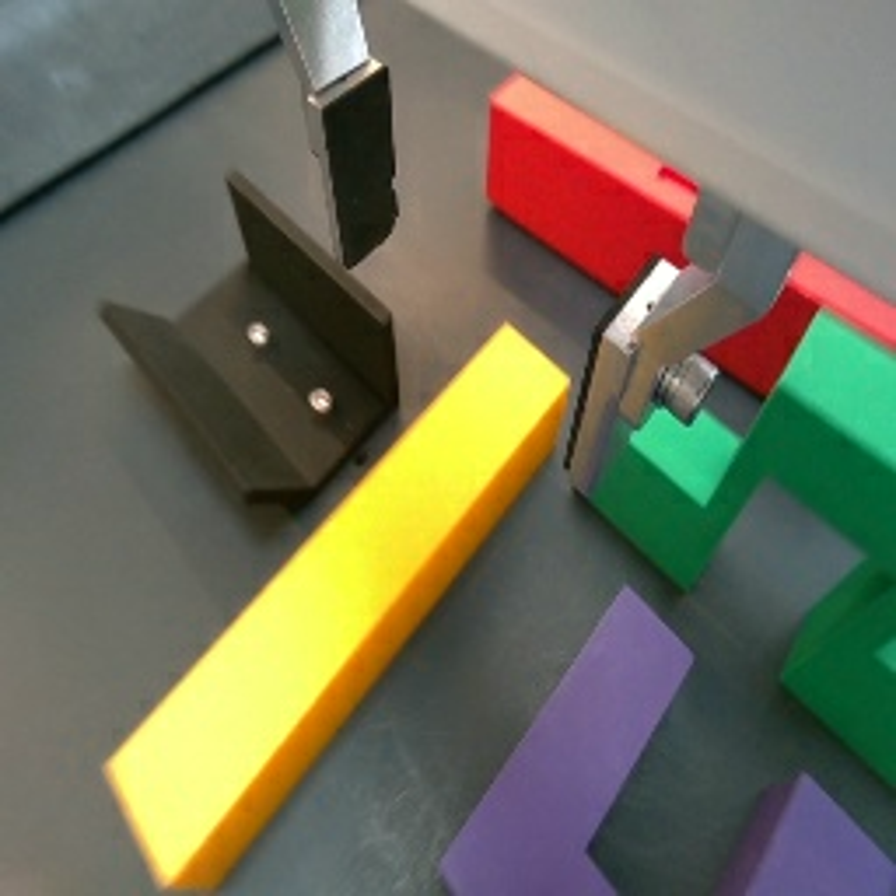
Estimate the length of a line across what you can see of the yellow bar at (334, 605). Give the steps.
True span ≈ 4.9 cm
Endpoints: (287, 568), (394, 653)
Apparent span = √((394 - 287)² + (653 - 568)²) = 137 px
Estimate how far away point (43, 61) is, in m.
0.35
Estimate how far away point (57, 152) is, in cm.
35.6
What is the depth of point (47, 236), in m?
0.34
